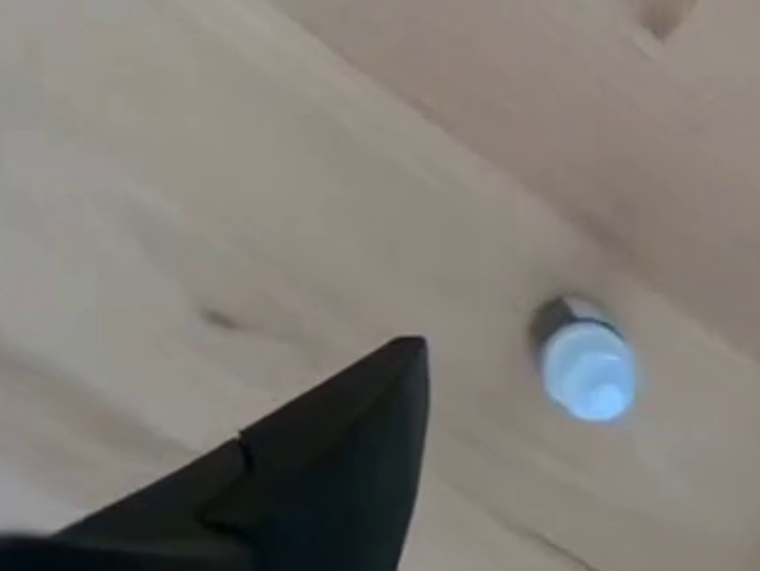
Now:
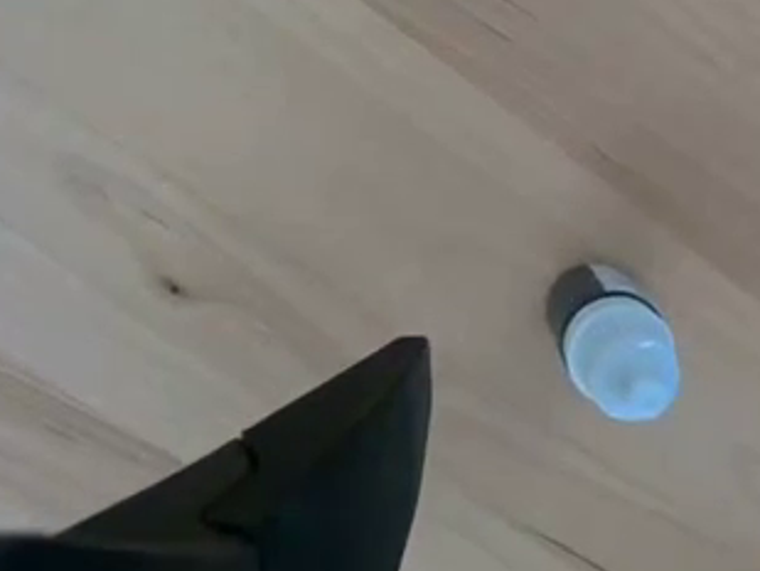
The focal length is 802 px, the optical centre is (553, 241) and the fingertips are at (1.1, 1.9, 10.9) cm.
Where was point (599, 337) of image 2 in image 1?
[571, 354]
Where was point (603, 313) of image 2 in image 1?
[574, 335]
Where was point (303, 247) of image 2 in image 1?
[323, 280]
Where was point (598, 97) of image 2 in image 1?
[568, 156]
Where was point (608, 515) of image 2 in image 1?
[582, 511]
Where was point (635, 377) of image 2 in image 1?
[600, 387]
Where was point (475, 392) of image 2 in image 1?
[466, 403]
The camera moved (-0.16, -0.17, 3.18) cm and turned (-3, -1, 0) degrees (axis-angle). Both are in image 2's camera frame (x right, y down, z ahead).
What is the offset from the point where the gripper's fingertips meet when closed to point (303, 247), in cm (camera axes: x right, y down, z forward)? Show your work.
Match in image 1: (323, 280)
Lens distortion: small
Without the rotation = (323, 280) rotated by (3, 1, 0) degrees = (338, 238)
Disparity in x = 338 - 303 = 35 px
Pixels from centre = 338 - 553 = -215 px
Depth = (focal length × move right - pixels from centre × move ahead) / disparity = (802 × (-0.16) - (-215) × 3.18) / 35 = (-128.32 - (-683.7)) / 35 = 555.38 / 35 = 15.9 cm
Right of the camera = (x - centre x) × depth / focal length = (303 - 553) × 15.9 / 802 = -5.0 cm
Down from the camera = (y - centre y) × depth / focal length = (247 - 241) × 15.9 / 802 = 0.1 cm
Offset = (right, down, depth) - fingertips = (-5.0, 0.1, 15.9) - (1.1, 1.9, 10.9) = (-6.1, -1.8, 5.0) cm
If I closed now, would that point be between the fingertips? no
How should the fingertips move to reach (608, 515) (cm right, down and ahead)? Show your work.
Match in image 1: (582, 511)
Lens distortion: small
Without the rotation = (582, 511) rotated by (3, 1, 0) degrees = (595, 465)
Disparity in y = 465 - 515 = -50 px
Pixels from centre = 465 - 241 = 224 px
Depth = (focal length × move down - pixels from centre × move ahead) / disparity = (802 × (-0.17) - 224 × 3.18) / (-50) = (-136.34 - 712.32) / (-50) = -848.66 / (-50) = 17.0 cm
Right of the camera = (x - centre x) × depth / focal length = (608 - 553) × 17.0 / 802 = 1.2 cm
Down from the camera = (y - centre y) × depth / focal length = (515 - 241) × 17.0 / 802 = 5.8 cm
Offset = (right, down, depth) - fingertips = (1.2, 5.8, 17.0) - (1.1, 1.9, 10.9) = (0.1, 3.9, 6.1) cm
If I closed now, would that point be between the fingertips? no
